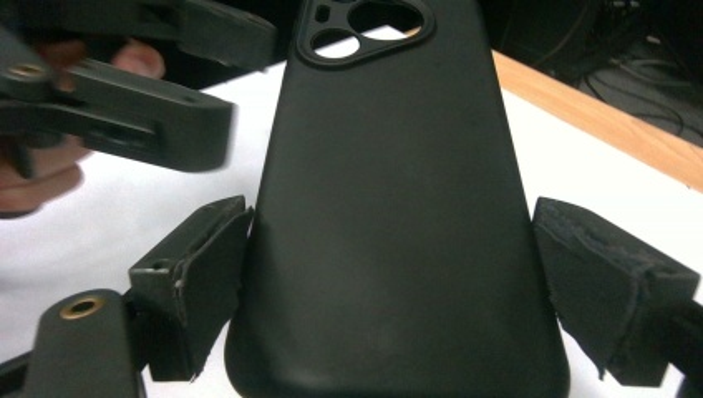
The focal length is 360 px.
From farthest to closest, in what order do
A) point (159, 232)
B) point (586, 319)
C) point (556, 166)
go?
point (556, 166) > point (159, 232) > point (586, 319)

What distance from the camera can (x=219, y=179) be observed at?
1.049 feet

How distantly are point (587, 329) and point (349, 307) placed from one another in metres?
0.05

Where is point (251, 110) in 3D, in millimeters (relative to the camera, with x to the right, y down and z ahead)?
(-107, -95, 388)

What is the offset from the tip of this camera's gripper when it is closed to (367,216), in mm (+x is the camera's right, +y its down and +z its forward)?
(-4, -2, -14)

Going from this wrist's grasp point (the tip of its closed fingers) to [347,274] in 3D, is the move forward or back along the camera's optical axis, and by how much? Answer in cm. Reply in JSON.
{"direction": "back", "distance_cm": 2.2}

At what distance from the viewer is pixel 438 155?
0.11 metres

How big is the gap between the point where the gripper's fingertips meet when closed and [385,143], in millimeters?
25

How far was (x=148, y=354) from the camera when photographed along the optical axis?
0.07 metres

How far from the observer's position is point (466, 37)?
0.16m

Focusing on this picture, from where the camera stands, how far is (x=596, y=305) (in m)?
0.07

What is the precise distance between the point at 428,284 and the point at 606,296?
0.04 meters

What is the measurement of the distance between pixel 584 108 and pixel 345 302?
0.44 m

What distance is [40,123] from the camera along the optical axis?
90mm

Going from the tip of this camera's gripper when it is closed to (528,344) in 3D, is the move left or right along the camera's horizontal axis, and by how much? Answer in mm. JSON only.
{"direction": "right", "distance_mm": 31}

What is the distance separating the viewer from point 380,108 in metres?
0.13

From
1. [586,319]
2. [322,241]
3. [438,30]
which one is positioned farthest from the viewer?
[438,30]

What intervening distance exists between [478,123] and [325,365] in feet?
0.29

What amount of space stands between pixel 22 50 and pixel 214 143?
0.180 feet

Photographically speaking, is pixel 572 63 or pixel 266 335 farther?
pixel 572 63

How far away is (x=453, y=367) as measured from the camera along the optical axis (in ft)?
0.26

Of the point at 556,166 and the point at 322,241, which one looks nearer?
the point at 322,241

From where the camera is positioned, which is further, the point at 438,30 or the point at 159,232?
the point at 159,232

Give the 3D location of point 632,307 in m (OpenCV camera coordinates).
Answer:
(0.048, 0.019, 0.061)

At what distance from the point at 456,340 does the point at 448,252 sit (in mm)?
21

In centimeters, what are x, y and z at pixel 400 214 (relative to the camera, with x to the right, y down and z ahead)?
(1.3, 0.4, 9.8)

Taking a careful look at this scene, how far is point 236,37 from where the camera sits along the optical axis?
168mm
